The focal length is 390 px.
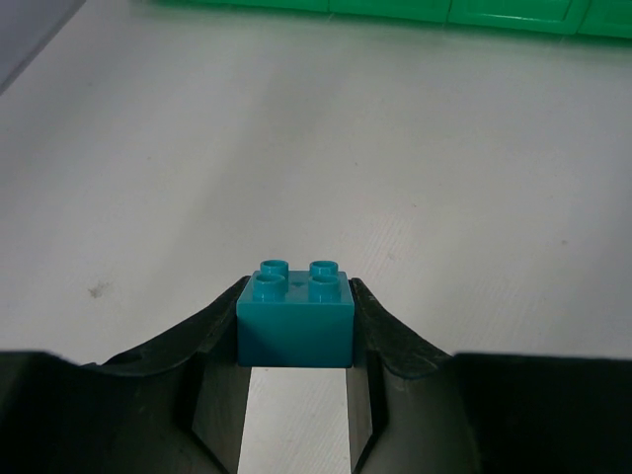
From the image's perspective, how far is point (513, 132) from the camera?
1.197 ft

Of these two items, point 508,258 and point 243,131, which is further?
point 243,131

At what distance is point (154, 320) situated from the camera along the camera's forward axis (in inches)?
13.53

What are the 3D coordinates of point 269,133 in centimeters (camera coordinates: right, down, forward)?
(-4.4, -11.0, 39.1)

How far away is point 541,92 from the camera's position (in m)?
0.375

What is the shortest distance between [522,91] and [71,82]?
49.0 centimetres

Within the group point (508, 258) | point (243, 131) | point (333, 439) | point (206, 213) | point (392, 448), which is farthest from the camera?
point (243, 131)

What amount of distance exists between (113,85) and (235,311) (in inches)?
16.84

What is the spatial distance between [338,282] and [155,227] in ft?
1.004

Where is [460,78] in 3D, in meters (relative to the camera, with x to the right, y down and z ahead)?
(0.151, -0.167, 0.388)

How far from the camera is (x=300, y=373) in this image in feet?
1.043

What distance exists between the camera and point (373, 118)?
38.4 centimetres

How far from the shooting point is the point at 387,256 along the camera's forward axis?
34.1 centimetres

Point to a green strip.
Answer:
[395,7]

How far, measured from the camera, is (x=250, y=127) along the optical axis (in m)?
0.395

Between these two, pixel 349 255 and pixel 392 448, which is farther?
pixel 349 255

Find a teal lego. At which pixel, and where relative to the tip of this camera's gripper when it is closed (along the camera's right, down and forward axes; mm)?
[293, 316], offset (1, 2, -47)

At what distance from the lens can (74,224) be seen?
15.01 inches

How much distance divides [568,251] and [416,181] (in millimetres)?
142
